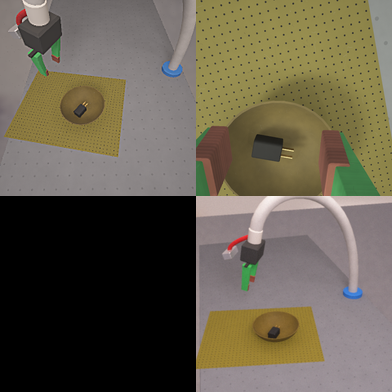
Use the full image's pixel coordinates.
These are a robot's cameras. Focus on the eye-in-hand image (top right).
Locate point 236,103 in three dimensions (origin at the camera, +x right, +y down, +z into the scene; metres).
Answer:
(-0.092, 0.009, 0.312)

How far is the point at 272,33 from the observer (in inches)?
11.36

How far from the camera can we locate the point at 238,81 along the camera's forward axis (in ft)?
0.997

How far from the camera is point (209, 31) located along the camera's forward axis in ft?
0.939

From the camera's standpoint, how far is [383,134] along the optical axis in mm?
330

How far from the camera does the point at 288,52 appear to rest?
0.295 meters

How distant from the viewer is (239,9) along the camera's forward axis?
0.280 m

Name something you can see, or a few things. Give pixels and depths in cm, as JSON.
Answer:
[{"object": "charger", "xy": [269, 148], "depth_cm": 29.6}, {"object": "bowl", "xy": [285, 172], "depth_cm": 33.5}]

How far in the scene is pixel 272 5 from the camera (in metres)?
0.280

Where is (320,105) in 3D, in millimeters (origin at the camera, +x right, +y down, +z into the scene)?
(42, 13, 316)

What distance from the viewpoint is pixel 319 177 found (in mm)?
312
